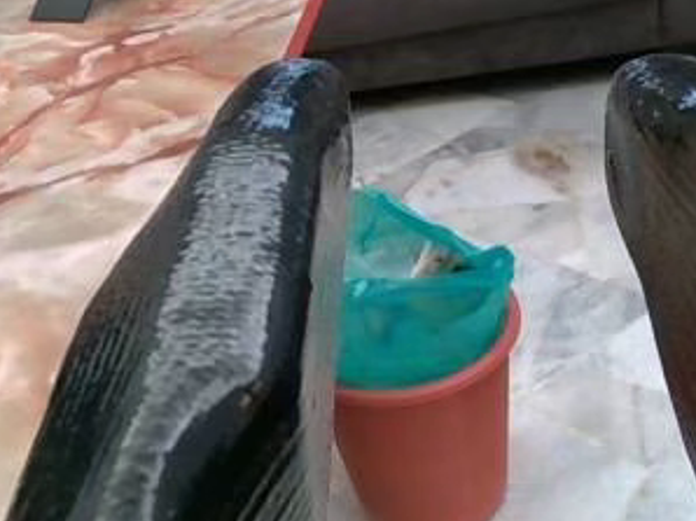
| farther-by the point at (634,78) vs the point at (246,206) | 0.023 metres |
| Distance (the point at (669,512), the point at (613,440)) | 0.129 metres |
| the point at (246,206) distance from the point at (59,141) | 0.491 metres |
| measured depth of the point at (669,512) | 1.150 metres |
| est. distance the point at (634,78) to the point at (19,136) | 0.509 metres |
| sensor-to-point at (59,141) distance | 0.526 metres |
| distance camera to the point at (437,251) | 1.102 metres |
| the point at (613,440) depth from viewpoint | 1.256 metres |
